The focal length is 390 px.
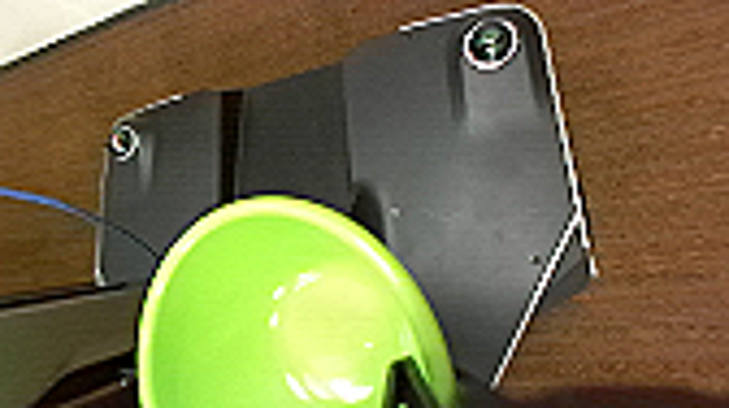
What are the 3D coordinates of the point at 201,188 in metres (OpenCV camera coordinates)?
(-0.223, -0.021, 0.542)

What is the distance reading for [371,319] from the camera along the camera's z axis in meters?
0.16

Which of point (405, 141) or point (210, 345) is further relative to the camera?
point (405, 141)

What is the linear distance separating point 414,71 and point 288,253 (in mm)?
357

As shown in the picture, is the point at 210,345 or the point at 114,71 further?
the point at 114,71

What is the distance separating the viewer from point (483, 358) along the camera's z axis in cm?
37.1

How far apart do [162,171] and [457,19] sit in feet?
1.49

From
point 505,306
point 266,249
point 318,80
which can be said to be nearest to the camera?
point 266,249

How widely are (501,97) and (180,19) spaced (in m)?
0.73

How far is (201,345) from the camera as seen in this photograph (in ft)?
0.51

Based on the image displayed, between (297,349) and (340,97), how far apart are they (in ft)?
1.36

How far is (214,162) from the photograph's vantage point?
21.30 inches

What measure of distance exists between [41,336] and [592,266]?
0.45 metres

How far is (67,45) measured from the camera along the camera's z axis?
1012 mm

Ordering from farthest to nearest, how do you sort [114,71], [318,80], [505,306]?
[114,71] > [318,80] > [505,306]

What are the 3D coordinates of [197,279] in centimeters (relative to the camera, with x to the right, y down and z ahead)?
(-6.4, 2.9, 15.2)

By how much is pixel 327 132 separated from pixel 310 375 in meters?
0.40

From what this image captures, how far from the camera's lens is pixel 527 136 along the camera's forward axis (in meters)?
0.40

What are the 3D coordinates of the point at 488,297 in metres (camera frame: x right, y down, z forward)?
(0.122, 0.091, 0.383)

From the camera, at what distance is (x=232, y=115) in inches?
22.67

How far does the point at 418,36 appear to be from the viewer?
459mm

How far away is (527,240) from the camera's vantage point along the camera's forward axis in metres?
0.38
